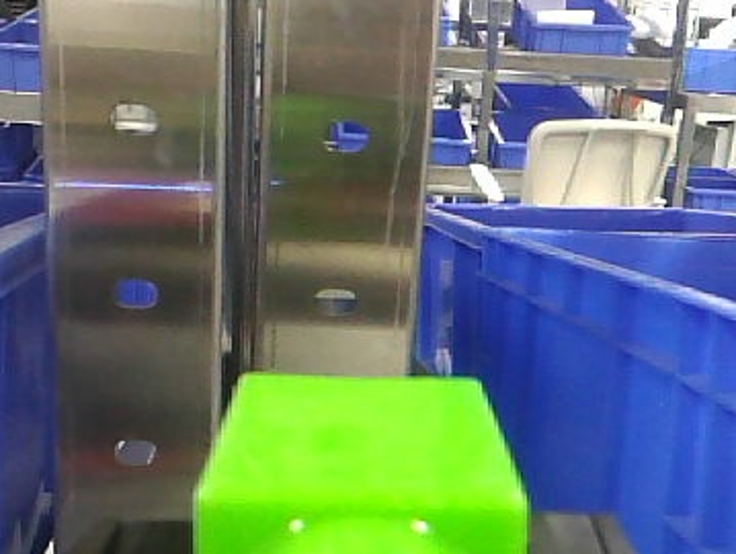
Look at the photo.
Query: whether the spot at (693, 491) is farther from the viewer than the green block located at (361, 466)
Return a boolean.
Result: True
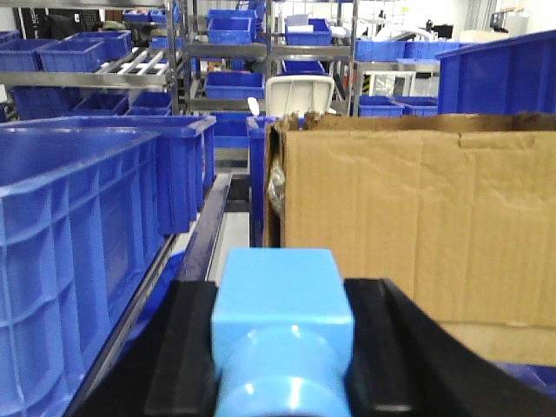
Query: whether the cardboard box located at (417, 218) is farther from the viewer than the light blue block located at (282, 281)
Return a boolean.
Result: True
